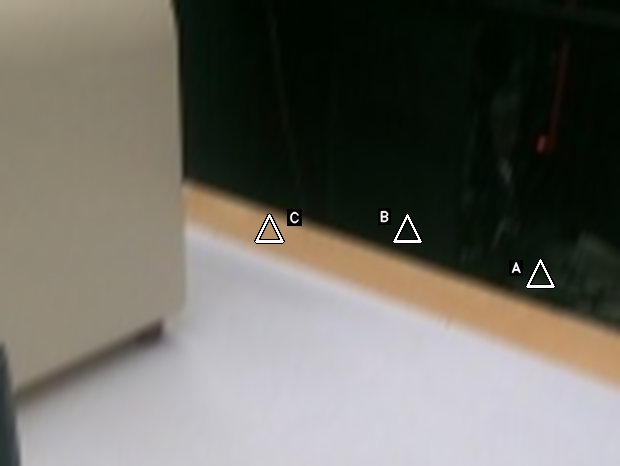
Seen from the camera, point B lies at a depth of 1900 millimeters.
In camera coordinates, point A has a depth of 2236 millimeters.
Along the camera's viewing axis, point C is 722 millimeters out.
